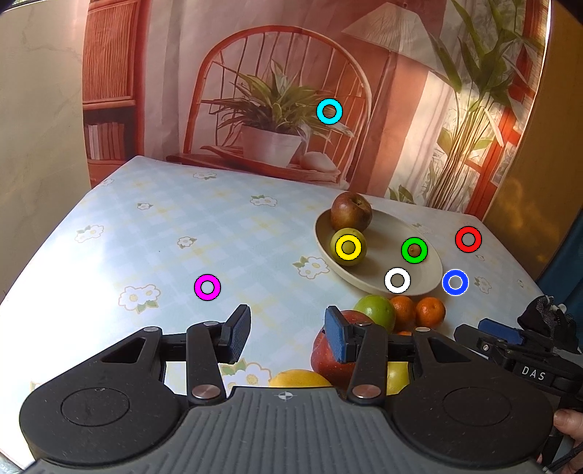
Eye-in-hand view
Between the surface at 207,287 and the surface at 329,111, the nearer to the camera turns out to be the surface at 207,287.
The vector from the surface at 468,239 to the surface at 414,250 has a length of 24.0cm.
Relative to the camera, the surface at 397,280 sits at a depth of 34.0cm.
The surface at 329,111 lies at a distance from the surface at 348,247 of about 37.7cm.
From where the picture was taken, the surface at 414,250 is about 37.3cm away.
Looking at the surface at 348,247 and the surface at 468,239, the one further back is the surface at 468,239.
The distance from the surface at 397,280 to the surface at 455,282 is 12.0cm.
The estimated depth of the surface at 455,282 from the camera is 36.5cm.
